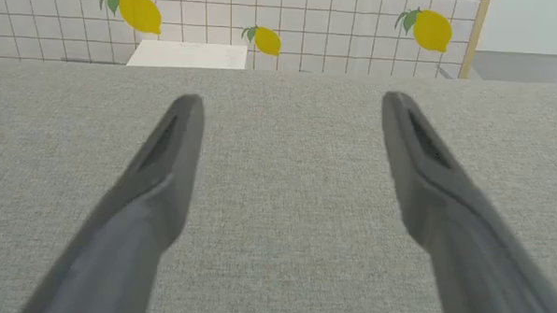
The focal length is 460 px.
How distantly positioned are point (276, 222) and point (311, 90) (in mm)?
163

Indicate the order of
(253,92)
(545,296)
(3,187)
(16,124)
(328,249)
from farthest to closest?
(253,92) > (16,124) > (3,187) > (328,249) > (545,296)

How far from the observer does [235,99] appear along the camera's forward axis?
1.261 feet

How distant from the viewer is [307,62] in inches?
38.28

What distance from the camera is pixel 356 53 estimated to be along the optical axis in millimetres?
961

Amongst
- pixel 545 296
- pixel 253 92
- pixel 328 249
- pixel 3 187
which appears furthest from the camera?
pixel 253 92

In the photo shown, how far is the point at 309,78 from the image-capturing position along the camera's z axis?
425mm

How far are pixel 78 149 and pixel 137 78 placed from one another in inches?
4.56

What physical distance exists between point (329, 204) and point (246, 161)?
0.07m

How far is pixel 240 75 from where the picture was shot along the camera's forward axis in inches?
16.84

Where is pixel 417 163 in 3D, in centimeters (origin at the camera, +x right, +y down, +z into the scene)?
(3.2, 0.1, 10.7)

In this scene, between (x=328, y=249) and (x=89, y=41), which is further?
(x=89, y=41)

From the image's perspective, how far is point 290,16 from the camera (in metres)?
0.91

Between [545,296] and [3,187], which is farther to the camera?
[3,187]

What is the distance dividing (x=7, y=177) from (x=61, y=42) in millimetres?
751

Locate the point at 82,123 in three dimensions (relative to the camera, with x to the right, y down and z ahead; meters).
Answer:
(-0.148, -0.025, 0.347)

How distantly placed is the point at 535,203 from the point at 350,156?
0.12 metres

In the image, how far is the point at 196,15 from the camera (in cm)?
90.4

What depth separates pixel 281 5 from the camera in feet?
2.92

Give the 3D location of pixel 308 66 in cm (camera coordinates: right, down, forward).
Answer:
(6.6, -19.5, 98.3)

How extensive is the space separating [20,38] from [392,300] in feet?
3.19

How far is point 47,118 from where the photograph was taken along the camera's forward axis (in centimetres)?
35.2

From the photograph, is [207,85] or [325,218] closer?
[325,218]
